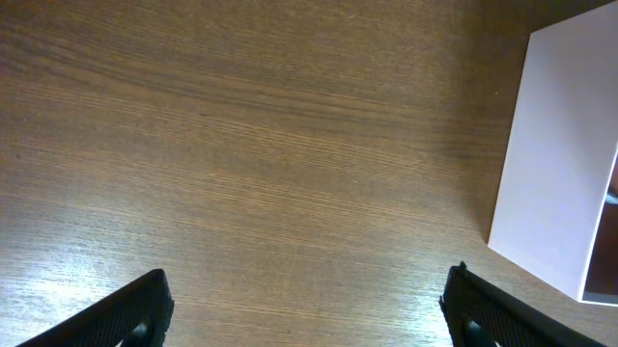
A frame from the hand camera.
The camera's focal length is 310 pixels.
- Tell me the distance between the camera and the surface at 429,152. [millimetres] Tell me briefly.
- I'd estimate 271 mm.
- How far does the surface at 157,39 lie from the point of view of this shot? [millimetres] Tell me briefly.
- It's 245 mm away.
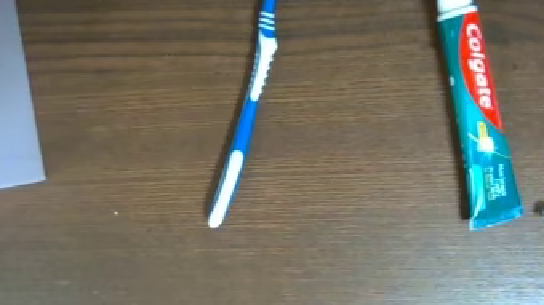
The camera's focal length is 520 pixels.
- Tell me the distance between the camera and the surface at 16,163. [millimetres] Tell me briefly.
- I'd estimate 297 mm.
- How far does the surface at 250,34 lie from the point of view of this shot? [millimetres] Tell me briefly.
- It's 318 mm away.
